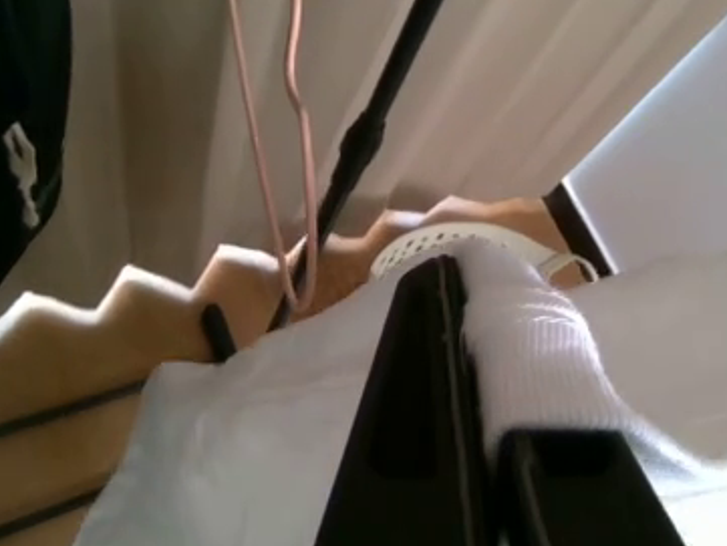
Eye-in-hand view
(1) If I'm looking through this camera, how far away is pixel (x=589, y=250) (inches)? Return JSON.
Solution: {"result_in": 65.0}
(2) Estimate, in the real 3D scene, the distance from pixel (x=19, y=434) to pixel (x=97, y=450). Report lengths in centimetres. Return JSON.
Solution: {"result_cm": 13.3}
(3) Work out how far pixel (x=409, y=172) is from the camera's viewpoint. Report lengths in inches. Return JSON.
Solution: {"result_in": 54.5}
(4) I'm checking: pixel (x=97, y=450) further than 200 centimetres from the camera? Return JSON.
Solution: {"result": false}
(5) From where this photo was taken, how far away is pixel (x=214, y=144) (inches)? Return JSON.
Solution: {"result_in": 41.1}
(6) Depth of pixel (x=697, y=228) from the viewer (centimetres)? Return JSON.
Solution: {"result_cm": 136.9}
